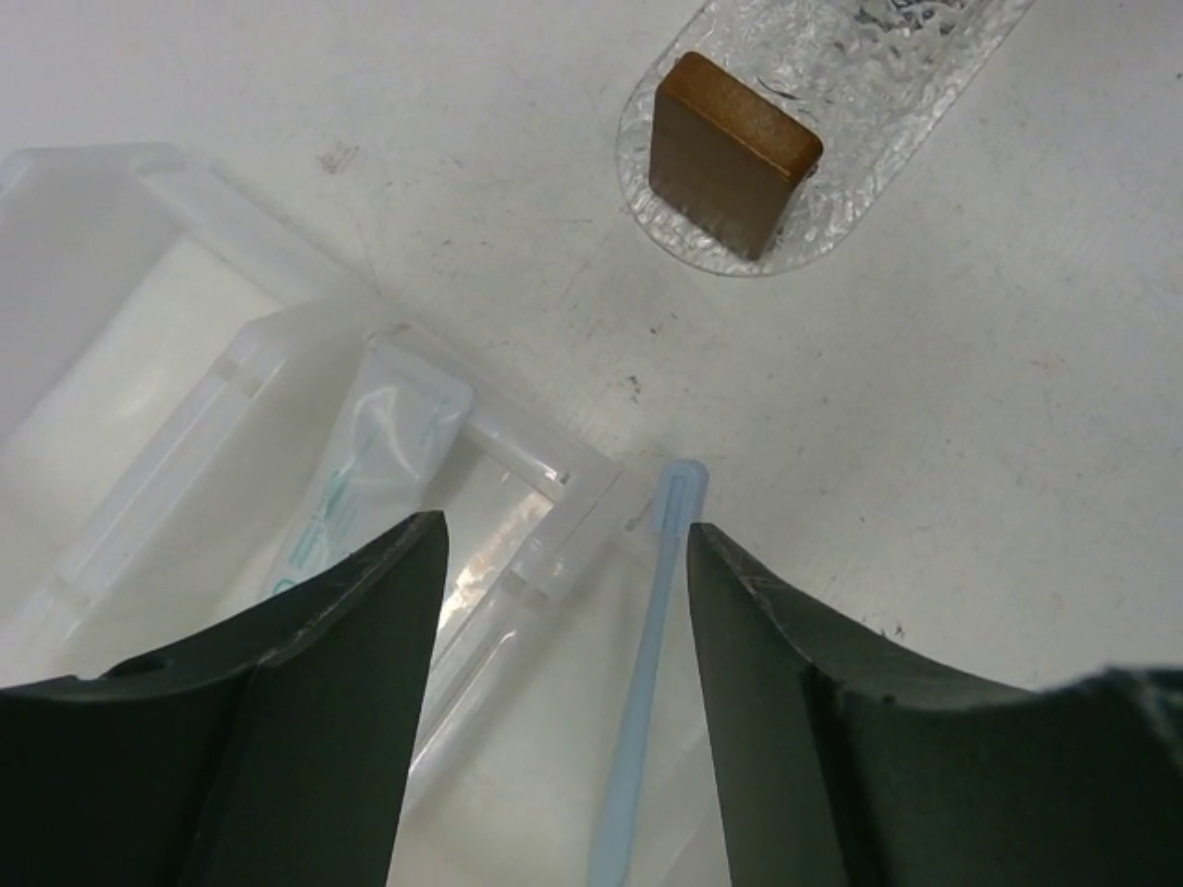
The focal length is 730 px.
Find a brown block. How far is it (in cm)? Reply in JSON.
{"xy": [729, 156], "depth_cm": 25.1}
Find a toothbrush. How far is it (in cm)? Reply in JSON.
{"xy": [679, 498], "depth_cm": 25.7}
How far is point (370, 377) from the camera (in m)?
0.275
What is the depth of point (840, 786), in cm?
5.9
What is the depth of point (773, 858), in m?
0.083
